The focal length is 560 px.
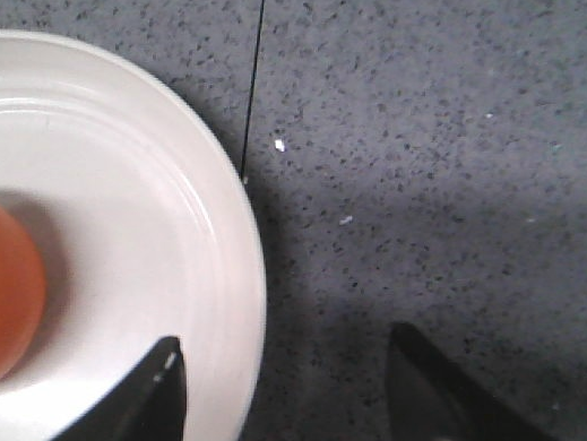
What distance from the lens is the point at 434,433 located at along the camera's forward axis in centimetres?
8.5

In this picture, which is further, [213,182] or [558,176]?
[558,176]

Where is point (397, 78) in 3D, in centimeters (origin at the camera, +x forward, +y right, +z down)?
(22.8, 4.2, -5.8)

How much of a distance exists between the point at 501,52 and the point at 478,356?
0.400 feet

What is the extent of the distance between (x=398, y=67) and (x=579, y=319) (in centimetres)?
11.8

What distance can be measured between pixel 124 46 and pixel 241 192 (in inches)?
3.69

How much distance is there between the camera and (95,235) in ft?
0.70

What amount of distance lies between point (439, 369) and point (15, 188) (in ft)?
0.61

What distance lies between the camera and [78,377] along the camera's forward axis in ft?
0.66

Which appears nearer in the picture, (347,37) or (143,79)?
(143,79)

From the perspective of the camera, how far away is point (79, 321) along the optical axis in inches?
8.11

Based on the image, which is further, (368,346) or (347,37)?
(347,37)

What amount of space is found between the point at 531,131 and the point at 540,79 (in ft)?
0.07

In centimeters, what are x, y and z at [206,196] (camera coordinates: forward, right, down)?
(20.3, -3.2, -0.9)

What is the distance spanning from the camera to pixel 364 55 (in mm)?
230

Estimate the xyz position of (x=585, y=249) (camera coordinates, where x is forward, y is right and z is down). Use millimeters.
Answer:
(211, 108, 11)

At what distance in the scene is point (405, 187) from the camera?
0.22 meters

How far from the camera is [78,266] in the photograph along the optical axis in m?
0.21

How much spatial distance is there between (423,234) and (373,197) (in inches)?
0.93

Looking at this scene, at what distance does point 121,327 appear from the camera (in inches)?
8.03

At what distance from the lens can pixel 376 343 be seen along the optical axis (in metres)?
0.20
